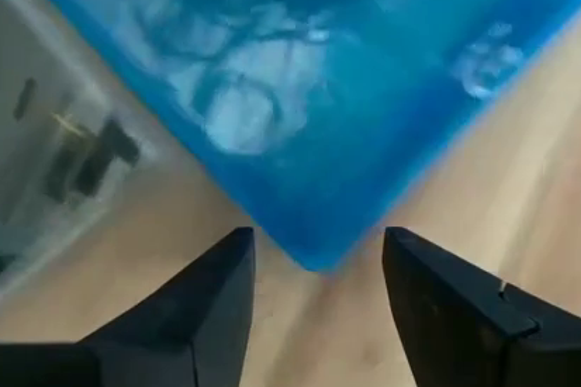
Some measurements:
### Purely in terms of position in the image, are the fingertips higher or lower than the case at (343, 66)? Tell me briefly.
In the image, the fingertips appear lower than the case at (343, 66).

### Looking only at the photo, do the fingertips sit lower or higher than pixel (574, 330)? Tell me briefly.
The fingertips are higher in the photo.

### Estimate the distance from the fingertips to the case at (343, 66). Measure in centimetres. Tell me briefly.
Something like 4.7 cm.

